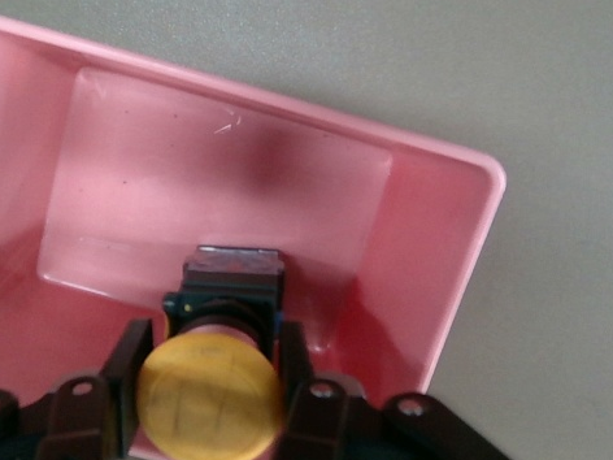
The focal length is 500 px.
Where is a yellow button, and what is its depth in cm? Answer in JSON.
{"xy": [209, 400], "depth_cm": 12.5}
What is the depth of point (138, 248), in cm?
20.3
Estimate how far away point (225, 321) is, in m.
0.146
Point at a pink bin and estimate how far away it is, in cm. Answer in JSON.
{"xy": [90, 160], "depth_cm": 19.6}
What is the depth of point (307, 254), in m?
0.204
